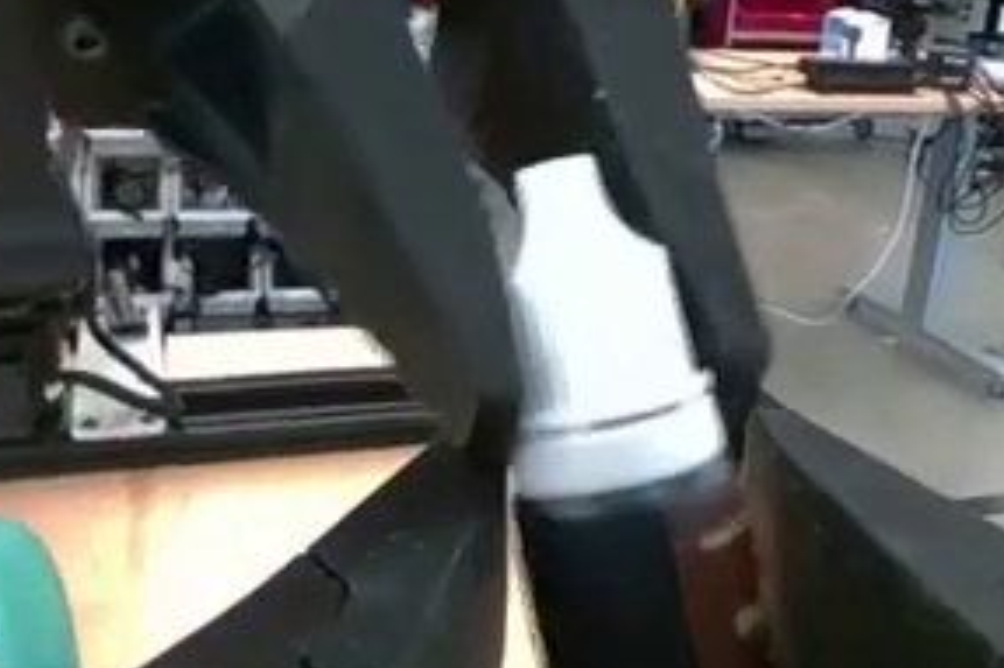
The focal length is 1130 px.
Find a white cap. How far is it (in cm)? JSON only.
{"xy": [620, 410], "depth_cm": 8.8}
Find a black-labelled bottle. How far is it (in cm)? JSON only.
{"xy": [627, 480], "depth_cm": 8.7}
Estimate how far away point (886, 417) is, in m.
2.705
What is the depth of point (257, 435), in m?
0.634
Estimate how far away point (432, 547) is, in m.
0.075
